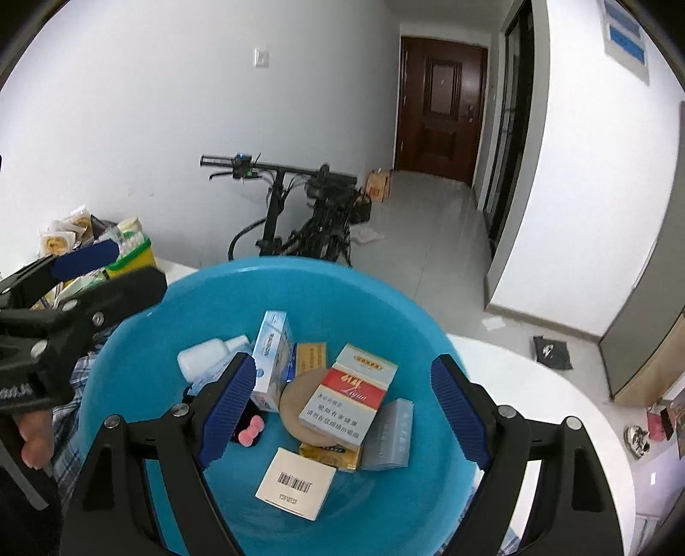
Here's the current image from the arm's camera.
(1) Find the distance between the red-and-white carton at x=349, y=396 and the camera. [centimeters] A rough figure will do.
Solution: Close to 21 cm.
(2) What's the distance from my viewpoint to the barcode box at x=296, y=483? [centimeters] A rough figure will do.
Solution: Depth: 16 cm.
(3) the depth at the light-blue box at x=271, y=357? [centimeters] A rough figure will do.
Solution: Estimated at 22 cm.
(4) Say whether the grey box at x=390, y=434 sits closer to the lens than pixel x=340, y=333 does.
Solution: yes
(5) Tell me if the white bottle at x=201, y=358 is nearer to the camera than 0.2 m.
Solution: no
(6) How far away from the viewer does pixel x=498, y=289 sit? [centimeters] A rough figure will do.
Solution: I'd estimate 131 cm.
